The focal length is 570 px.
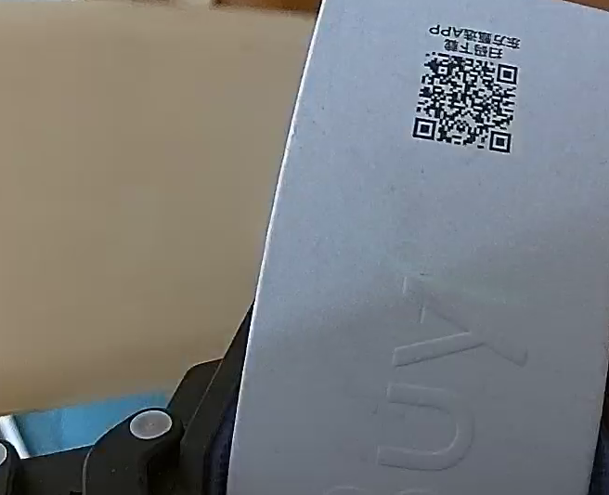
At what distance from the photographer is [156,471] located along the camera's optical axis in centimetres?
8.0

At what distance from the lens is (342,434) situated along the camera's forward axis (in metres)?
0.08

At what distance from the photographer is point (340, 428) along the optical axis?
8.2 centimetres

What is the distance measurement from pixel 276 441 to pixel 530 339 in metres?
0.04

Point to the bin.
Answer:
(84, 201)

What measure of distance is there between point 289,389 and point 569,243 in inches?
1.91

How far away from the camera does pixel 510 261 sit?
8.4cm

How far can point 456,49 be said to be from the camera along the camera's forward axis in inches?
3.68

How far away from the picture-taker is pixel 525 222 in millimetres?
85

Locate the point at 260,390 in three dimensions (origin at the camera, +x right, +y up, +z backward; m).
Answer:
(-0.007, -0.022, -0.085)

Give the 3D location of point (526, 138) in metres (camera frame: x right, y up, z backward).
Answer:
(0.036, 0.018, -0.089)

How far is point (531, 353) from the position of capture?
80 millimetres

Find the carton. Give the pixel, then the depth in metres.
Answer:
(446, 257), 0.085 metres

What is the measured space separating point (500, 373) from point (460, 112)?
43 millimetres

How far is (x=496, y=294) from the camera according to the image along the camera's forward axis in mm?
83

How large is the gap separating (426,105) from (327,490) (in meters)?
0.06
